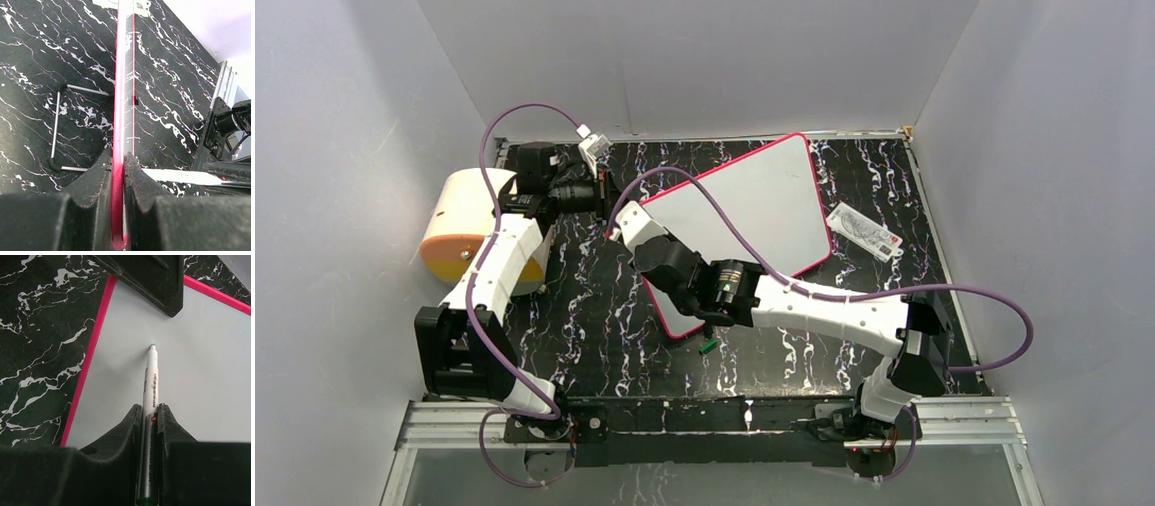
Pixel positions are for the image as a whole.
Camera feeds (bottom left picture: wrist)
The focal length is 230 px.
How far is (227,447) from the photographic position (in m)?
0.03

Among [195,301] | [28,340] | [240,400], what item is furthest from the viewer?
[28,340]

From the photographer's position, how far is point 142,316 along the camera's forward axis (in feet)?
0.58

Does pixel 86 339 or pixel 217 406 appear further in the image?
pixel 86 339

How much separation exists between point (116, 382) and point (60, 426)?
18.1 cm

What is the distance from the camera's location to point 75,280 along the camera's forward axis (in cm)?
42.0

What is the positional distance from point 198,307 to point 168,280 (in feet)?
0.12

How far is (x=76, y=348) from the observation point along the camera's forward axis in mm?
394

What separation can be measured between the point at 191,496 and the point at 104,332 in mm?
167

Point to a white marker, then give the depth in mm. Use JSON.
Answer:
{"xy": [151, 380], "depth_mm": 154}

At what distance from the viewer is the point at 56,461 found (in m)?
0.04

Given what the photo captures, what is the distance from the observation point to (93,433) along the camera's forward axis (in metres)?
0.26

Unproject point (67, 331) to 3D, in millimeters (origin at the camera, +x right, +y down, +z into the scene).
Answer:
(-94, -81, 397)

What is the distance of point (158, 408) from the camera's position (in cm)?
13.8

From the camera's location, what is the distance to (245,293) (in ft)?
1.77

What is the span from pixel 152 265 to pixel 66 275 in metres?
0.32

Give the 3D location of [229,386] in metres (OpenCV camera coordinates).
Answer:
(0.107, 0.006, 0.219)

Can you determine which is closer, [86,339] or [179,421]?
[179,421]
